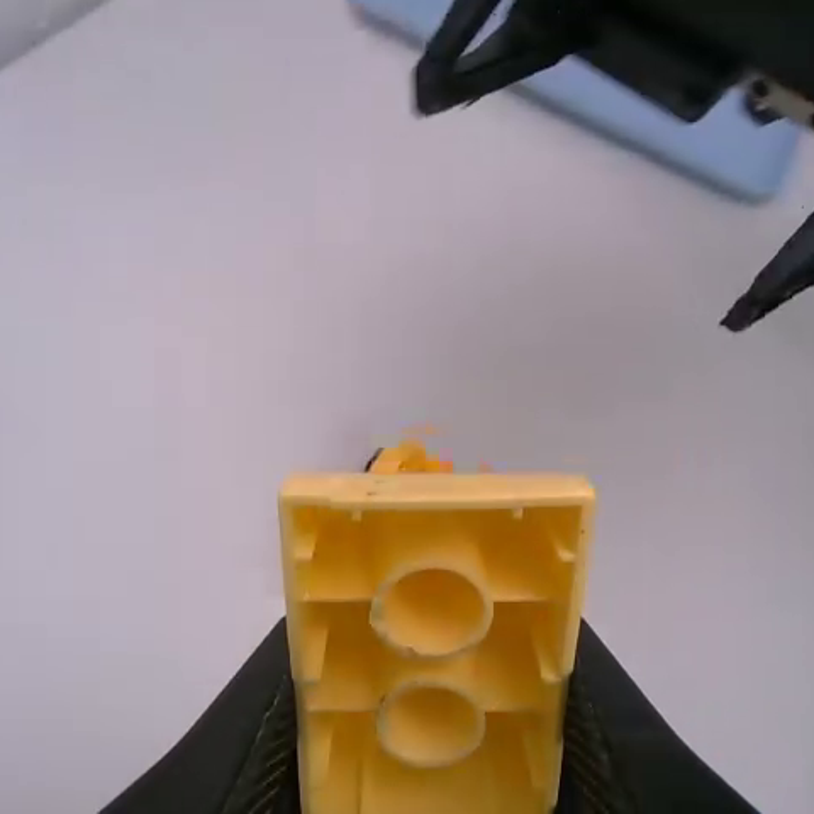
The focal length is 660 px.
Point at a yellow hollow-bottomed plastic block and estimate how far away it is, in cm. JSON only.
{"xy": [434, 585], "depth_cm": 7.0}
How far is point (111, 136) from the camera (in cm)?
43.5
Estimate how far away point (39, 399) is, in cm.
34.1
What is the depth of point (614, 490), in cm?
36.8
